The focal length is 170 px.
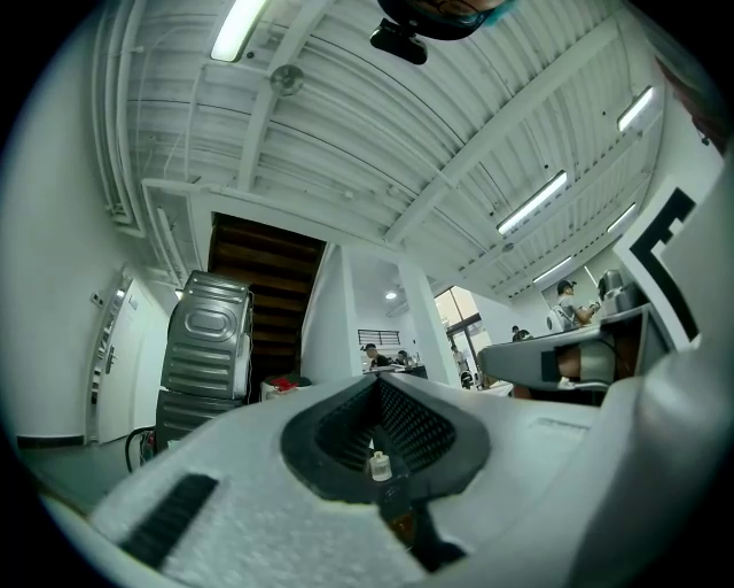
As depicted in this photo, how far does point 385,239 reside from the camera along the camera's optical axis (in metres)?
2.075

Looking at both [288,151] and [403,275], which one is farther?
[403,275]

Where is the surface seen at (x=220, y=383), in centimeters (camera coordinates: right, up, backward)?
(-88.8, -53.8, -75.2)

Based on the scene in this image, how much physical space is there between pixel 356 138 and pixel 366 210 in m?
0.762

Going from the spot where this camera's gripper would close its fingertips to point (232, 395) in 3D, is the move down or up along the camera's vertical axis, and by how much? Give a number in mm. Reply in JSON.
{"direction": "down", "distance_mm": 559}

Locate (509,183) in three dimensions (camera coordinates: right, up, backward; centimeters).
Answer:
(170.9, 134.6, -161.4)

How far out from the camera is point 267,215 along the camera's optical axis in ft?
4.515

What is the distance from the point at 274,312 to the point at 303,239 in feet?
3.527

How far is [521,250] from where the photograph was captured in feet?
9.468

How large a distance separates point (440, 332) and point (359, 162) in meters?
1.839

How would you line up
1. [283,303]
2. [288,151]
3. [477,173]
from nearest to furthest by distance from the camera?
[288,151] < [477,173] < [283,303]

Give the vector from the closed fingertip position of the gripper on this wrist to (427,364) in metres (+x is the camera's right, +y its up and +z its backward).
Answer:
(0.553, -0.701, -1.548)

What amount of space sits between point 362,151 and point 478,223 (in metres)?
1.858

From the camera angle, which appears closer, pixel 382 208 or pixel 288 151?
pixel 288 151

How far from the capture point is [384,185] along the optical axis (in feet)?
5.241

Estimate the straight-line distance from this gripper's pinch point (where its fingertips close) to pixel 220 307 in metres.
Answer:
1.339

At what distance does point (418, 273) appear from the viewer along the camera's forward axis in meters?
2.098

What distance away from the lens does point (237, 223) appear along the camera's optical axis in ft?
4.869

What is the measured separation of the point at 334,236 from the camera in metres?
1.748

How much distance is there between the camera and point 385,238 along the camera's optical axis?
2.119 m

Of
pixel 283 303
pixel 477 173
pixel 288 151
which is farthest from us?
pixel 283 303

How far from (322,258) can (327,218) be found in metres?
0.692

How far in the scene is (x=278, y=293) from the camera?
2.090 meters

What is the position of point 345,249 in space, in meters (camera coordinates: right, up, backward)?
(-0.300, 0.467, -1.911)

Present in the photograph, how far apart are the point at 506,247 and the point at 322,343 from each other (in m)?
2.897

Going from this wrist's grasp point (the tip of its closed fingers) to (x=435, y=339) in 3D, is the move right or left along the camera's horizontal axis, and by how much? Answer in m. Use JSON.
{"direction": "right", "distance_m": 0.620}
